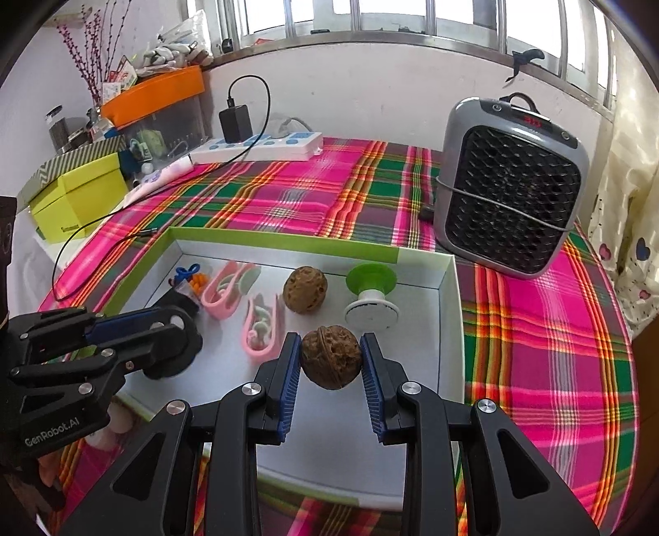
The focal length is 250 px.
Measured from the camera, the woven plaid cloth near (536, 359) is 0.128 m away.
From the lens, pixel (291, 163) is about 0.347 m away.
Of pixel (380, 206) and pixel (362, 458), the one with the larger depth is pixel (380, 206).
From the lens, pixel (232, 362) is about 0.149 m away.
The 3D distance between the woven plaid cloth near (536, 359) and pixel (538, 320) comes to 0.036 m.
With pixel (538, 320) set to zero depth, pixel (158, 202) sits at 0.172 m.
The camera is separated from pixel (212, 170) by 0.371 m.
